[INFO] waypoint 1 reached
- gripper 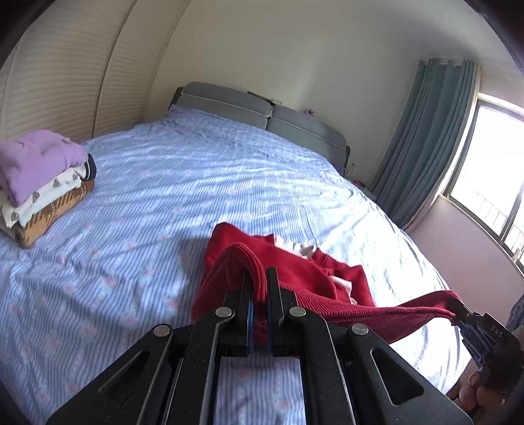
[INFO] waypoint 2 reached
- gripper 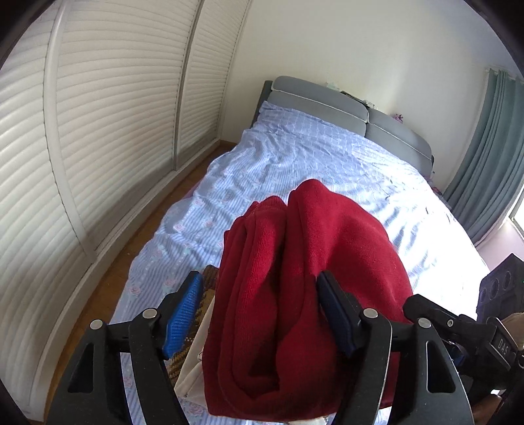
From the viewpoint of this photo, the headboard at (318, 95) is 1.44 m away.
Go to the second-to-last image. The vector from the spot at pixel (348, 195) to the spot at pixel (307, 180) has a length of 0.38 m.
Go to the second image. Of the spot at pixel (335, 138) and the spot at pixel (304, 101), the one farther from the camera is the spot at pixel (304, 101).
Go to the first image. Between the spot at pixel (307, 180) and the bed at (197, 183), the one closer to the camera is the bed at (197, 183).
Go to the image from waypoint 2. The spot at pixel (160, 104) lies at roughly 0.88 m from the camera.
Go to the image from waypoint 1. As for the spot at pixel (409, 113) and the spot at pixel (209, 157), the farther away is the spot at pixel (409, 113).
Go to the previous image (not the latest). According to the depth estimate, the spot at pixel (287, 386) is 0.20 m from the camera.
